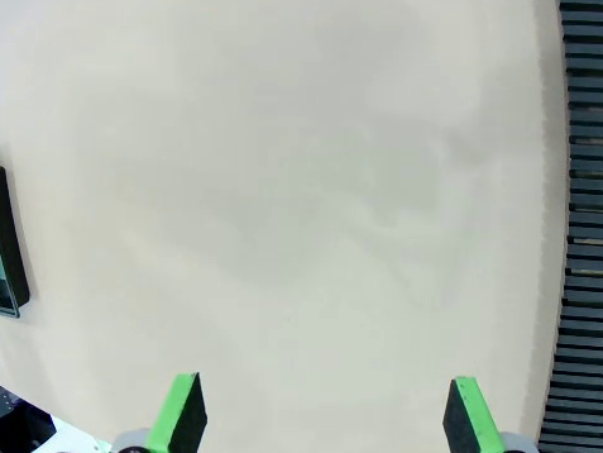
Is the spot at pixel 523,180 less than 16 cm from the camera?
no
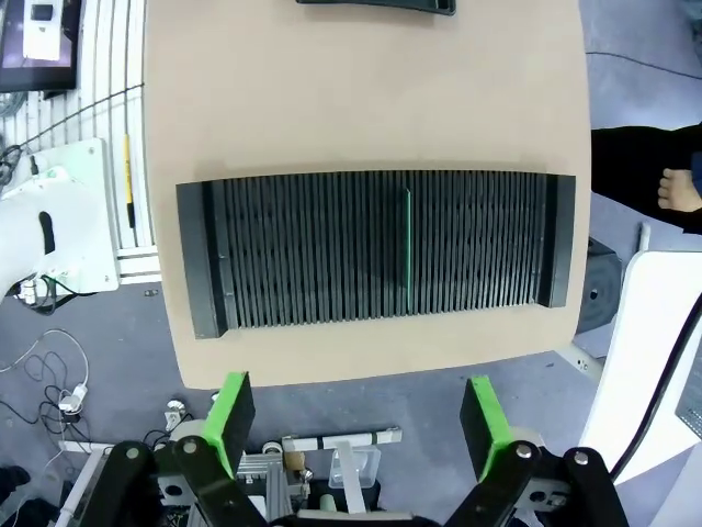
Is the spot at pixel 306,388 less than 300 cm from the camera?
yes
